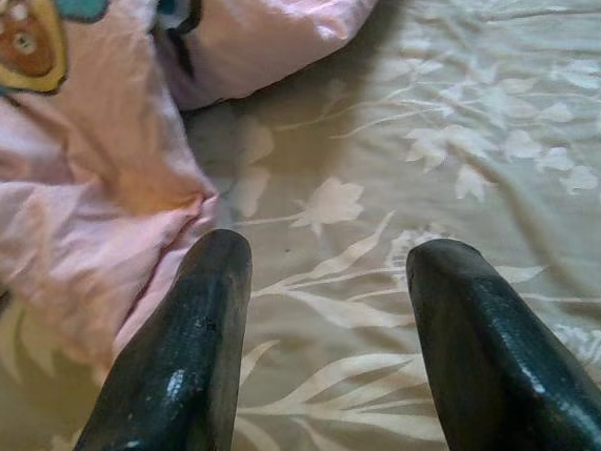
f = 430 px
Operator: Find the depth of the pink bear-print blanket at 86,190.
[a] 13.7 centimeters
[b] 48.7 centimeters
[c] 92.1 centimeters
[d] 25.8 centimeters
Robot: [d]
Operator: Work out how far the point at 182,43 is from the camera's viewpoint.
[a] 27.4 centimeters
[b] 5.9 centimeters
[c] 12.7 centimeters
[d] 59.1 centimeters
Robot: [a]
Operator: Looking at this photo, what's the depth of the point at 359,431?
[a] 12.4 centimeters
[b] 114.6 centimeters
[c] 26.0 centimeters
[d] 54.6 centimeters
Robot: [c]
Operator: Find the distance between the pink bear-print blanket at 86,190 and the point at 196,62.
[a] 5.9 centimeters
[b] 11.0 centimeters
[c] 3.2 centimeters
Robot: [b]
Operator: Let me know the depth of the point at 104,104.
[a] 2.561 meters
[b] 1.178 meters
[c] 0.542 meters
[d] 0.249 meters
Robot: [d]
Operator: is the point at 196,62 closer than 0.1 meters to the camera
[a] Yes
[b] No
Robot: [b]
